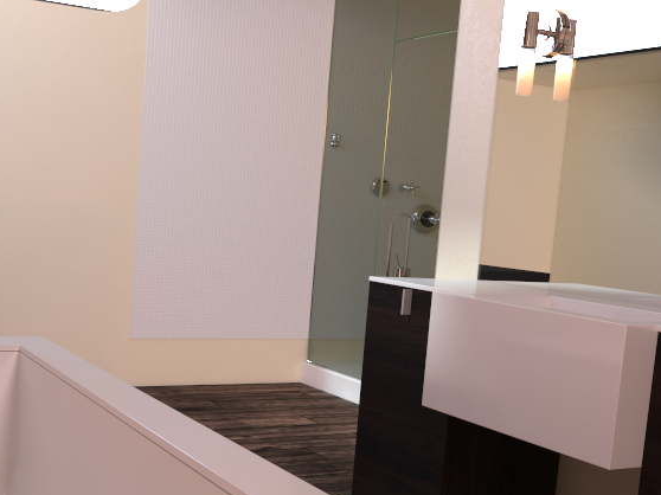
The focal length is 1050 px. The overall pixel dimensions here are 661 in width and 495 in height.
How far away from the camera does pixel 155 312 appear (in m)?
5.67

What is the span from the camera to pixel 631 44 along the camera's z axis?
8.22 ft

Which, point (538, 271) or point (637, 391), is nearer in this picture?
point (637, 391)

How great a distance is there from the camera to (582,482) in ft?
8.43

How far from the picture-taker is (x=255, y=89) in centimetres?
586

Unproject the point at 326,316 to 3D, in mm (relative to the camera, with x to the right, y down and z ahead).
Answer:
(-23, 393, 5944)

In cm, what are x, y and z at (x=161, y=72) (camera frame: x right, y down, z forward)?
(-88, -90, 561)

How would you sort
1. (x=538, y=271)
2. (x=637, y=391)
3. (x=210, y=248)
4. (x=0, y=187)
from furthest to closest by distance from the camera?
(x=210, y=248) → (x=0, y=187) → (x=538, y=271) → (x=637, y=391)

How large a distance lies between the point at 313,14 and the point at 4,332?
2416mm

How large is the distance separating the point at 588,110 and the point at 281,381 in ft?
12.3

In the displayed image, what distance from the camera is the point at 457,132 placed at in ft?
10.2

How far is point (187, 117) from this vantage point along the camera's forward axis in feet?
18.7

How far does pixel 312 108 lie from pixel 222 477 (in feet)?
15.7

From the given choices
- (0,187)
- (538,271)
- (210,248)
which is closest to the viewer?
(538,271)

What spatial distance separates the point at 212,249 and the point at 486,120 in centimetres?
302

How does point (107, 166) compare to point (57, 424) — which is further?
point (107, 166)

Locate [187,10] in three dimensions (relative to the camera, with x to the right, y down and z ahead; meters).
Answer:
(-0.75, -1.24, 5.67)

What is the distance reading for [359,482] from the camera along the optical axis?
279 centimetres

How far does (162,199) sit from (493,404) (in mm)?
3733

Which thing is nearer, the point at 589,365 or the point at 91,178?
the point at 589,365

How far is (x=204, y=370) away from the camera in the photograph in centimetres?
584

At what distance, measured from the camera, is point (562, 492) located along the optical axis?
263 cm

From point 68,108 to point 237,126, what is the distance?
916 millimetres
